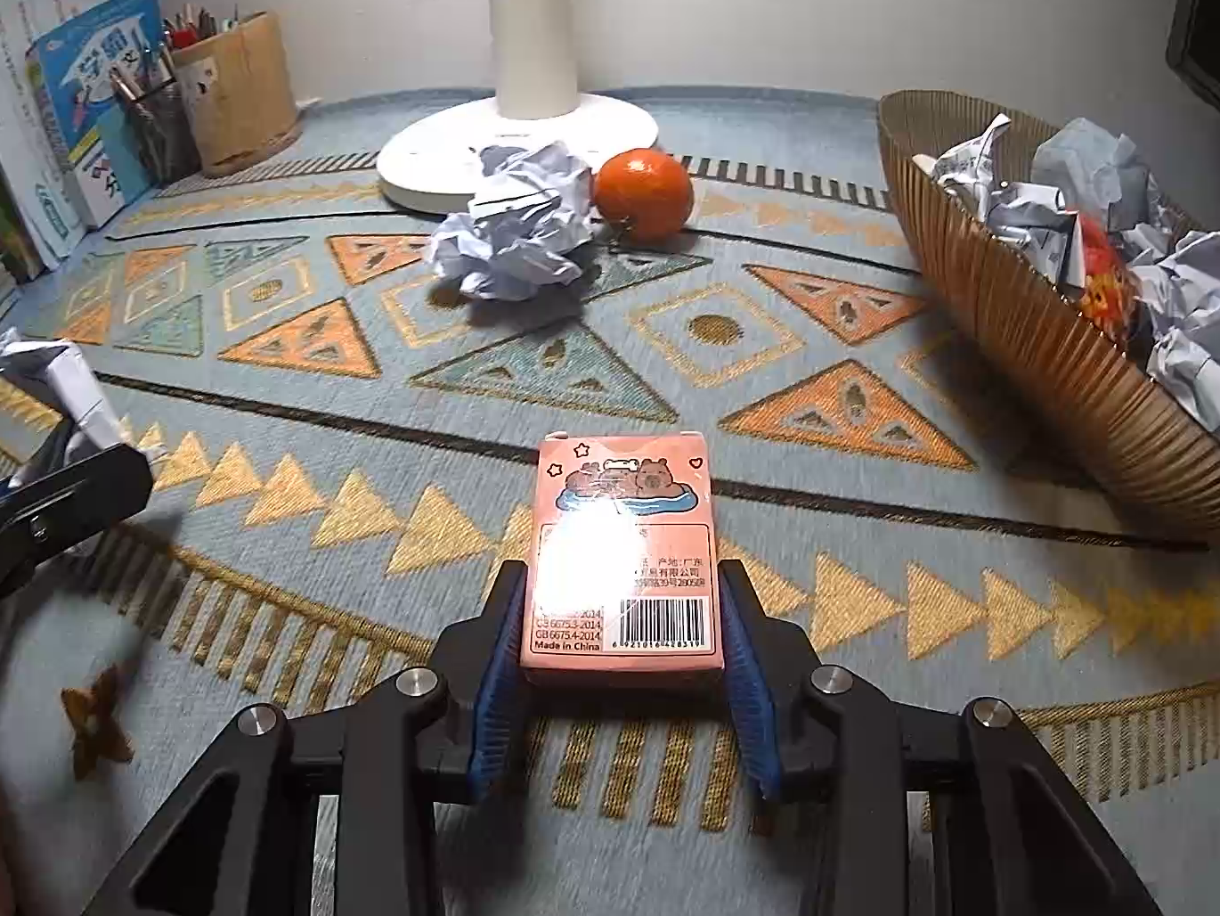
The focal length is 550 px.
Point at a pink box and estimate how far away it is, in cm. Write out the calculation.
Pixel: (621, 593)
Edge pixels: (531, 556), (715, 556)
Span in the image = 715 - 531 = 184 px
Physical span ≈ 3.9 cm
Depth = focal length · physical span / span in the image = 550 · 3.9 / 184 = 11.7 cm
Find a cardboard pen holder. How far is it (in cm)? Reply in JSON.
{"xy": [235, 83], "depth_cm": 26.9}
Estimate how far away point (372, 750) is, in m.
0.060
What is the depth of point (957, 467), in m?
0.151
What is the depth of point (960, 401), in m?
0.169
